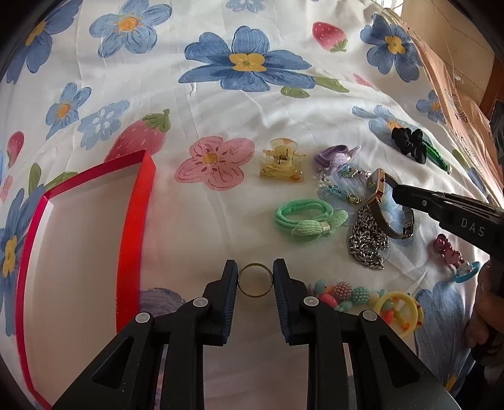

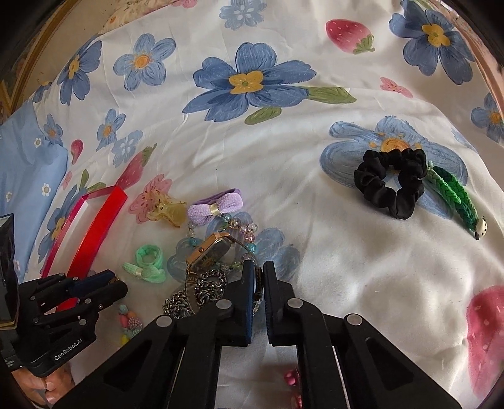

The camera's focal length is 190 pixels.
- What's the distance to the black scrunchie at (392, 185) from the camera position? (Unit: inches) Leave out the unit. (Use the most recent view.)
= 5.0
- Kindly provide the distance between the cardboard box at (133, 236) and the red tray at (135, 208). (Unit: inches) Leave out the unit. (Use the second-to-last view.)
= 0.9
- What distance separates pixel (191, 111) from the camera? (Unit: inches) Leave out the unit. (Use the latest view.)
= 13.5
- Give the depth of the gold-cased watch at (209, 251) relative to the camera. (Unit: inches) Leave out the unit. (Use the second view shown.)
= 5.2
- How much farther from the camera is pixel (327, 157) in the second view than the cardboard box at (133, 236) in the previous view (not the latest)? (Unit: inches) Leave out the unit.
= 1.8
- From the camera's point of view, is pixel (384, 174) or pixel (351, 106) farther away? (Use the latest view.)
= pixel (351, 106)
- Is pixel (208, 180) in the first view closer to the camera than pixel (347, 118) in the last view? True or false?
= true
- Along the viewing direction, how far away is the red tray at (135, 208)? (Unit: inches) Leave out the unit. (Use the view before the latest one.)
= 5.2
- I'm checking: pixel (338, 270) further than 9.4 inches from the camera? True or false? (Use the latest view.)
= false
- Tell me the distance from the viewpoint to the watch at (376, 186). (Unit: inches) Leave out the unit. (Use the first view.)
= 5.4
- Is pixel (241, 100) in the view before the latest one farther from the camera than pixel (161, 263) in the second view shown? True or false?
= true
